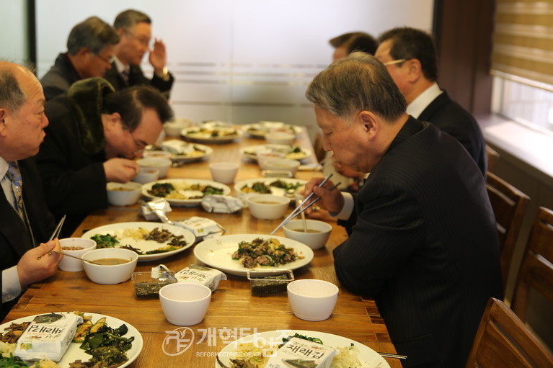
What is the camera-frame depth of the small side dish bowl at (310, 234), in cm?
215.2
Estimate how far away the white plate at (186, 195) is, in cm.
283.6
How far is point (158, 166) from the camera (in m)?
3.188
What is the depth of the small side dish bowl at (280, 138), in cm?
395.3
